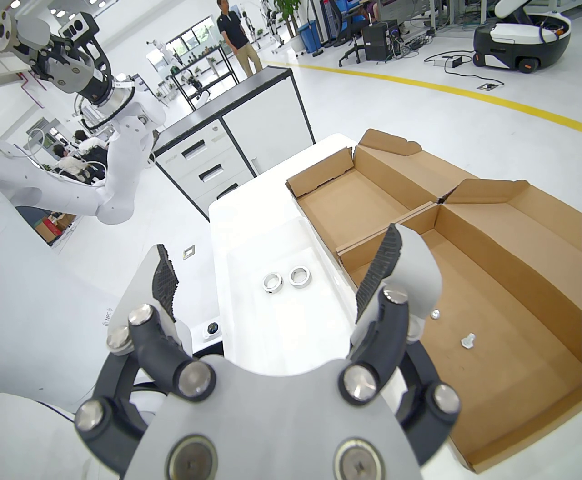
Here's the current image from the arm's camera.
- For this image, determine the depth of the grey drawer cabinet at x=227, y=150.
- In camera coordinates, the grey drawer cabinet at x=227, y=150 has a depth of 105.3 cm.
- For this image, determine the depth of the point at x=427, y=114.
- In camera coordinates, the point at x=427, y=114 has a depth of 178.4 cm.
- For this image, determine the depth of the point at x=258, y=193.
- In camera coordinates, the point at x=258, y=193 has a depth of 78.9 cm.
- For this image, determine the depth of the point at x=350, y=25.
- In camera coordinates, the point at x=350, y=25 has a depth of 316.6 cm.
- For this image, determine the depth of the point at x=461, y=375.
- In camera coordinates, the point at x=461, y=375 has a depth of 28.1 cm.
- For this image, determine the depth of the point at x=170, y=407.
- In camera coordinates, the point at x=170, y=407 has a depth of 5.2 cm.
